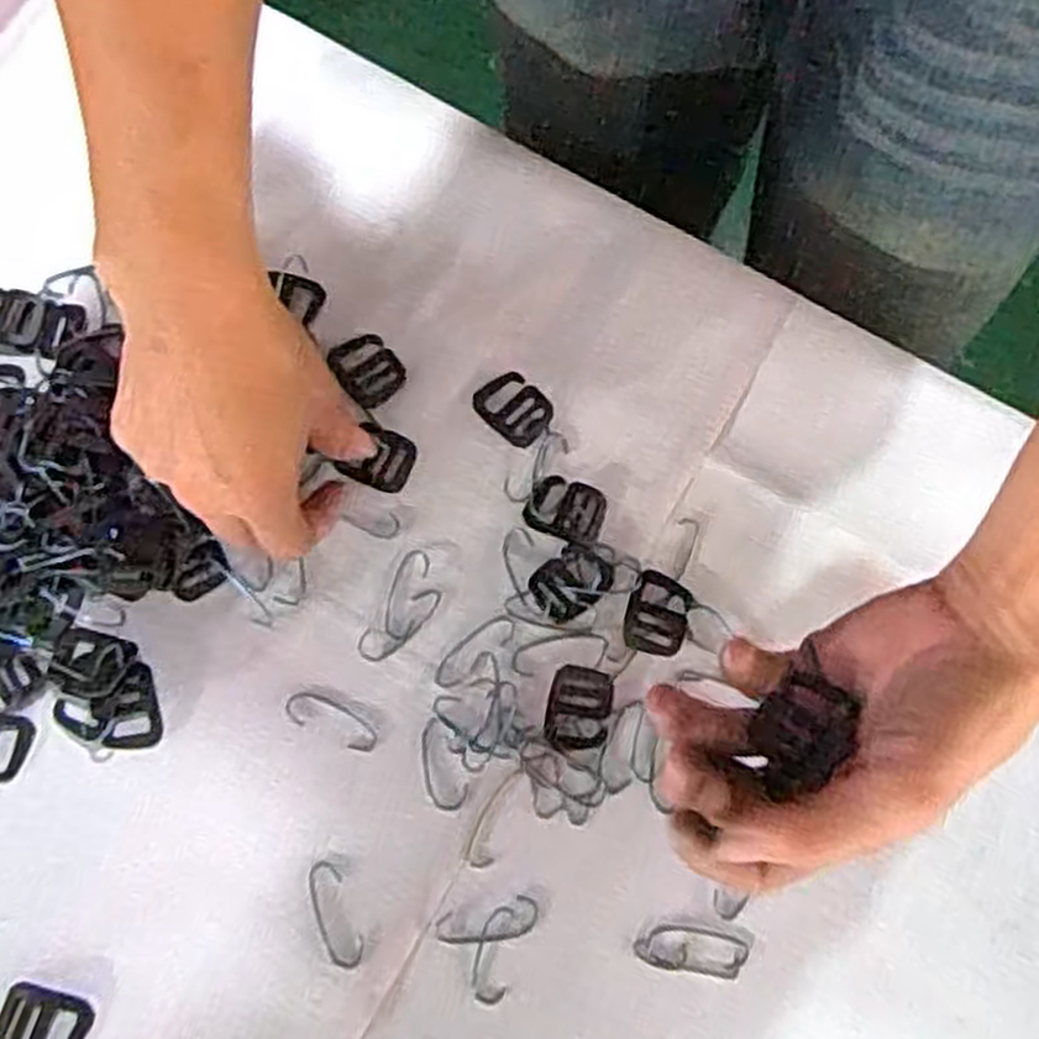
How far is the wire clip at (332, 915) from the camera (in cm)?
37.3
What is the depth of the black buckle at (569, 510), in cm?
41.9
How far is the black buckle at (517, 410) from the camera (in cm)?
43.2
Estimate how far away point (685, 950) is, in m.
0.371
